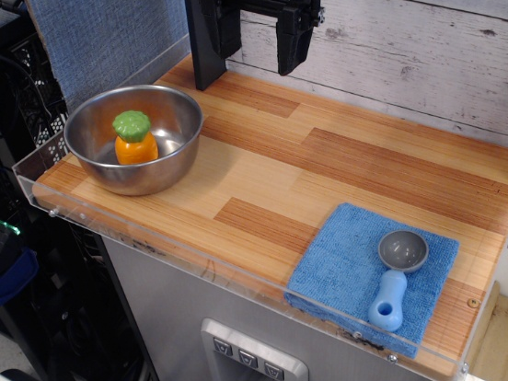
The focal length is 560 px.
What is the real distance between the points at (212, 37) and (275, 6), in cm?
5.9
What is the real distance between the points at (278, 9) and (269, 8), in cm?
0.7
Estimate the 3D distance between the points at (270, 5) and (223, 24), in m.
0.04
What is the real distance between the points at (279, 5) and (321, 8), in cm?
2.9
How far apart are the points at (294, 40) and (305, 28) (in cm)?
1.3
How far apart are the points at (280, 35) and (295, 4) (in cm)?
2.3
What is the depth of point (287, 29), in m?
0.37
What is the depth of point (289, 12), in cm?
36.4
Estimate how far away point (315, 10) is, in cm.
36.8
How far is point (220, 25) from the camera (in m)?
0.40
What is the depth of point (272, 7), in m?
0.38
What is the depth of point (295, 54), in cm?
38.7
